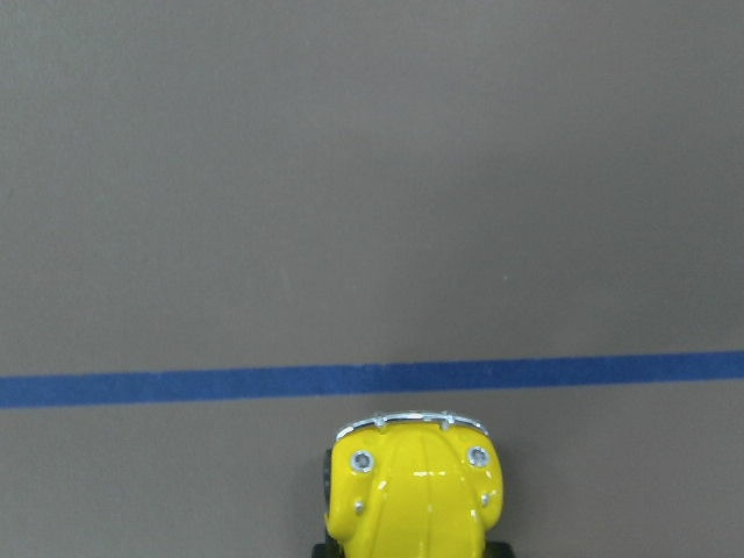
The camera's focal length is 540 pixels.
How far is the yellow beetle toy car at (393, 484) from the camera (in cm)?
14.3
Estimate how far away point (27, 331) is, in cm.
17.1
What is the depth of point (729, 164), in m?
0.200
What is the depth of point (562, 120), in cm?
19.4
